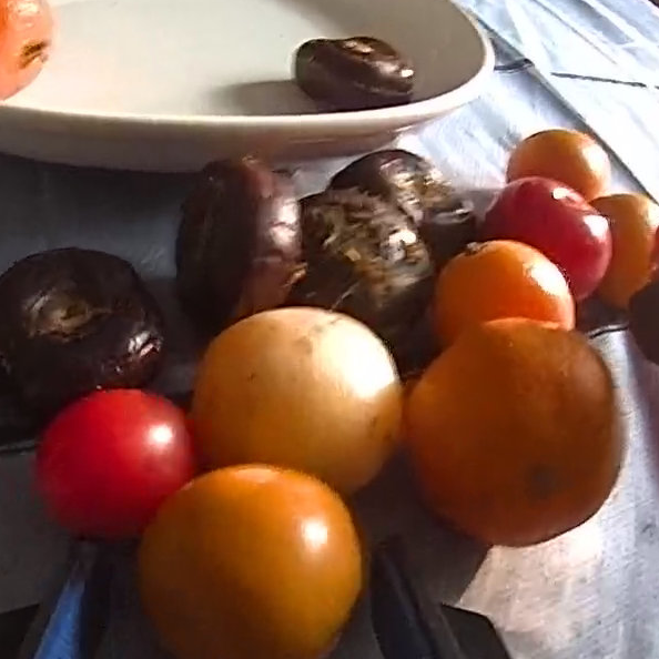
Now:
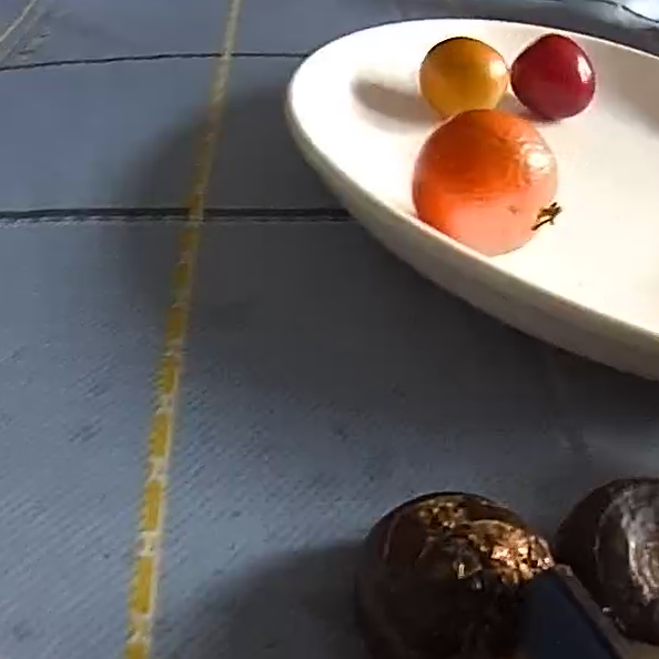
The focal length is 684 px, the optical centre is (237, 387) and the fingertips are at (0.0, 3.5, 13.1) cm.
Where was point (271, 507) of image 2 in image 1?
out of view
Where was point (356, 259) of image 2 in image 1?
out of view
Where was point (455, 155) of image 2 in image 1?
out of view
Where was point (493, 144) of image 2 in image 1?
out of view
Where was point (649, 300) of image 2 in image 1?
[158, 112]
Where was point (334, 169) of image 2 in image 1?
out of view
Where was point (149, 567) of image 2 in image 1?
out of view
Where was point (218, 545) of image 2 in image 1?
out of view
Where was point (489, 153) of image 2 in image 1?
out of view
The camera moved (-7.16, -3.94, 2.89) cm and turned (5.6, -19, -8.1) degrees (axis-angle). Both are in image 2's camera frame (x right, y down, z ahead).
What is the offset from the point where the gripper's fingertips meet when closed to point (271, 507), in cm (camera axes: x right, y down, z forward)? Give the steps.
Match in image 1: out of view, so can't triangulate
Estimated depth ≈ 15.5 cm
Right of the camera = (x − centre x) × depth ÷ focal length = (271 − 237) × 15.5 ÷ 684 = 0.8 cm
Down from the camera = (y − centre y) × depth ÷ focal length = (507 − 387) × 15.5 ÷ 684 = 2.7 cm
From the fingertips = (right, down, depth) − fingertips = (0.8, 2.7, 15.5) − (0.0, 3.5, 13.1) = (0.8, -0.8, 2.4) cm
Between the fingers? no
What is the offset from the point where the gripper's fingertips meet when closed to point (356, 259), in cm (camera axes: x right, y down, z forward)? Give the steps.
Match in image 1: out of view, so can't triangulate
Estimated depth ≈ 21.5 cm
Right of the camera = (x − centre x) × depth ÷ focal length = (356 − 237) × 21.5 ÷ 684 = 3.7 cm
Down from the camera = (y − centre y) × depth ÷ focal length = (259 − 387) × 21.5 ÷ 684 = -4.0 cm
From the fingertips = (right, down, depth) − fingertips = (3.7, -4.0, 21.5) − (0.0, 3.5, 13.1) = (3.7, -7.5, 8.4) cm
Between the fingers? no
